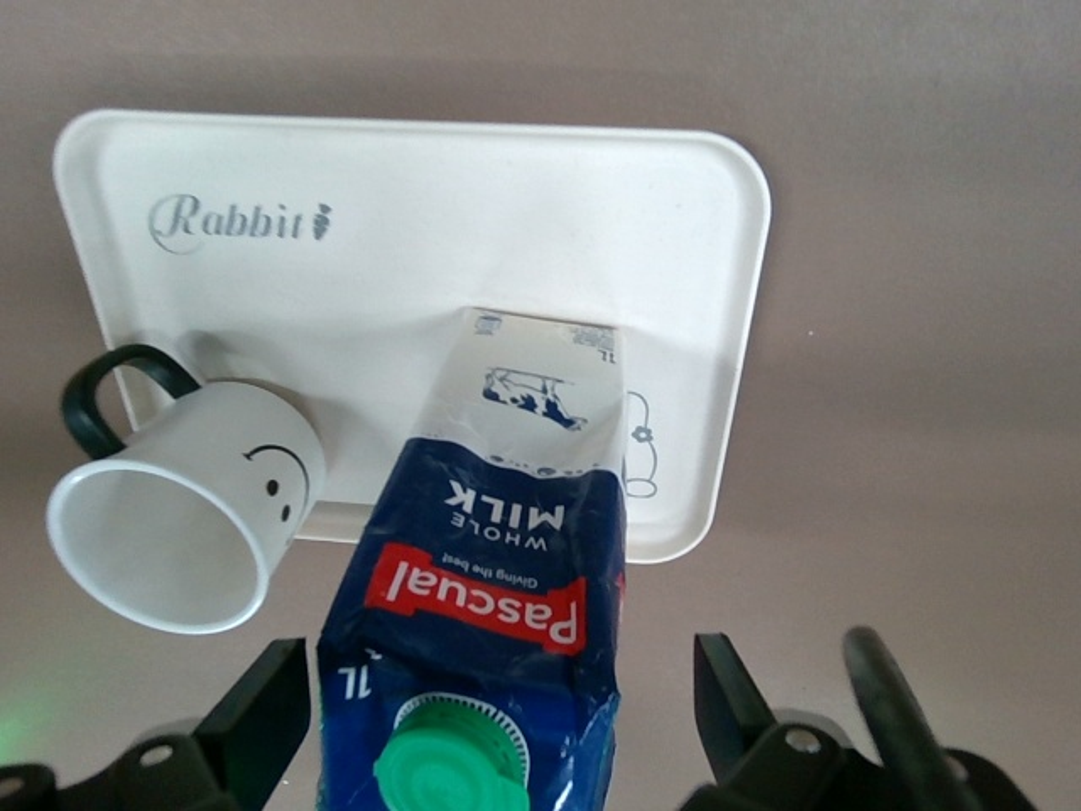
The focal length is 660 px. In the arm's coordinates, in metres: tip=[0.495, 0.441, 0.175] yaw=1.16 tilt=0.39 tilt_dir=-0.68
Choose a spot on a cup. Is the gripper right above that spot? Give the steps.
Cup: at (190, 507)
Going straight down, the gripper lands at: (501, 646)
Error right in the image ≈ -0.179 m
Error up in the image ≈ -0.065 m (measured parallel to the ground, though from here the point appears above the landing spot)
Image right, in the arm's axes = (cos(yaw), sin(yaw)) = (cos(1.16), sin(1.16)) = (0.399, 0.917)
Image up, in the arm's axes = (-sin(yaw), cos(yaw)) = (-0.917, 0.399)
Move = error right · image right + error up · image up = -0.179 · (0.399, 0.917) + (-0.065) · (-0.917, 0.399) = (-0.012, -0.190) m
Goal = tip + move = (0.495, 0.441) + (-0.012, -0.190) = (0.483, 0.251) m
Distance to move = √((-0.012)² + (-0.190)²) = 0.190 m
Lined up (within 0.02 m)? 0.190 ≥ 0.02, so no
